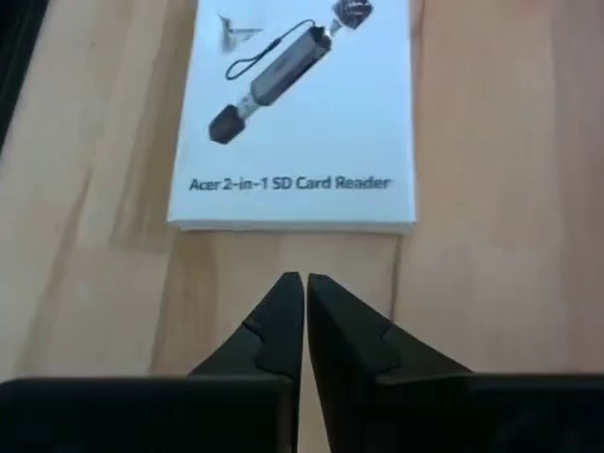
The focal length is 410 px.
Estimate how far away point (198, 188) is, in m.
0.15
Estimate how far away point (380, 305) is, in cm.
13.7
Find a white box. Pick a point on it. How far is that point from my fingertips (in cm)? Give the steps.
Where the fingertips would meet: pixel (311, 293), depth ≈ 10.9 cm
White box: pixel (312, 171), depth ≈ 14.0 cm
Ahead = object depth − fingertip depth = 14.0 − 10.9 = 3.1 cm
Right of the fingertips ≈ 0.3 cm
Down from the fingertips ≈ -3.6 cm
Distance = √(ahead² + right² + down²) = √(3.1² + 0.3² + (-3.6)²) = 4.8 cm
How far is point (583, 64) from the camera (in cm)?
14.3
